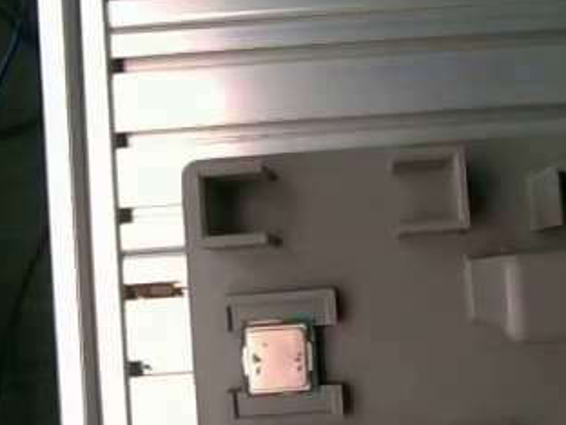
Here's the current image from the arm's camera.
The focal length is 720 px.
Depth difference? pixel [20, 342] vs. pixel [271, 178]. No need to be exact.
approximately 89 centimetres
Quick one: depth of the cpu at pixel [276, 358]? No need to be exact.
approximately 35 centimetres
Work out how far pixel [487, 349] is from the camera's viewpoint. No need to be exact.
approximately 35 centimetres
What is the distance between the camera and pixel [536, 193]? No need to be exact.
approximately 35 centimetres
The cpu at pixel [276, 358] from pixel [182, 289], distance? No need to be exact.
approximately 7 centimetres
